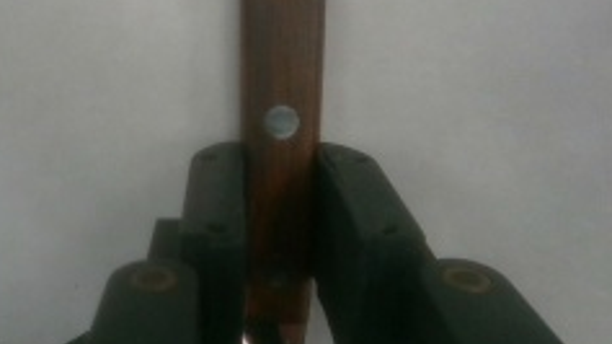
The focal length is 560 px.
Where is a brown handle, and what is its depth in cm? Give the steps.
Location: (272, 27)
Edge pixels: (241, 80), (321, 81)
Size in the image = √((321 − 241)² + (81 − 80)²) = 80 px
Real size ≈ 1.2 cm
Distance from the camera = focal length × real size ÷ size in the image = 560 × 1.2 ÷ 80 = 8.4 cm
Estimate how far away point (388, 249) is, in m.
0.07
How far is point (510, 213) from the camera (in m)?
0.11
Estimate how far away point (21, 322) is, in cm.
11.4
